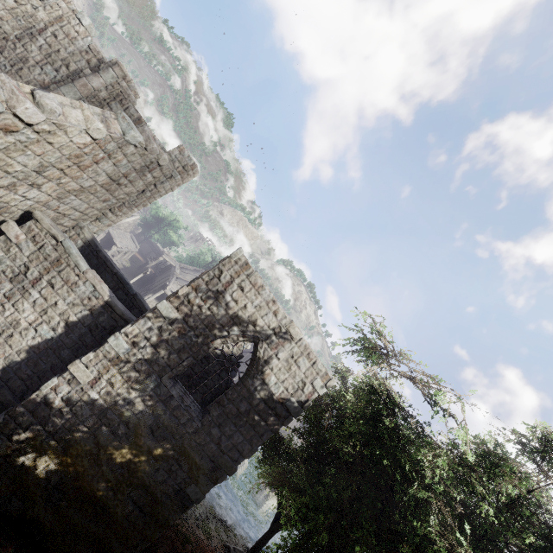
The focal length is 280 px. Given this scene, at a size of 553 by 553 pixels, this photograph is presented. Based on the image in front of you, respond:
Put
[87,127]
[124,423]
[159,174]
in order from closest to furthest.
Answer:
1. [87,127]
2. [124,423]
3. [159,174]

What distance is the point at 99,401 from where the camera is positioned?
335 inches

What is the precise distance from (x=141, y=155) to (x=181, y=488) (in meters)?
11.9

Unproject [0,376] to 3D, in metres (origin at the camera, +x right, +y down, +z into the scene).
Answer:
(-8.99, 3.25, 9.00)

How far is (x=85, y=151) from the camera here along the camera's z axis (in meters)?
8.73

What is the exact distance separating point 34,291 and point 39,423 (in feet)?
13.6

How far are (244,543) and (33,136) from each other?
85.5 ft

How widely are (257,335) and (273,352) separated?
2.69 ft

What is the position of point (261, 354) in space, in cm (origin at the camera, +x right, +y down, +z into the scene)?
(-52, 271, 958)

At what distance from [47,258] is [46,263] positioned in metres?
0.15

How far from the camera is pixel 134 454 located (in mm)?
8695

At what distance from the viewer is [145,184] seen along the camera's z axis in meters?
13.0

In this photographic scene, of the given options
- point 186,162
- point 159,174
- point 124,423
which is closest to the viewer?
point 124,423

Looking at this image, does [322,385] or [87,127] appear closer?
[87,127]

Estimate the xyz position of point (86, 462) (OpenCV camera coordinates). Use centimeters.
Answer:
(-576, 566, 840)

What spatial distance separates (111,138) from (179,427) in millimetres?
9601

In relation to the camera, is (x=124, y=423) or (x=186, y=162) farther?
(x=186, y=162)

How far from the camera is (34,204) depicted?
9461mm

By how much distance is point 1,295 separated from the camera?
29.6 ft

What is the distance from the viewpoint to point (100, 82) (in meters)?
13.0

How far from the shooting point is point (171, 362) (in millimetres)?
8977

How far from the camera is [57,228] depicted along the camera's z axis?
31.6ft

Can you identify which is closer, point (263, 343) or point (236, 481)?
point (263, 343)
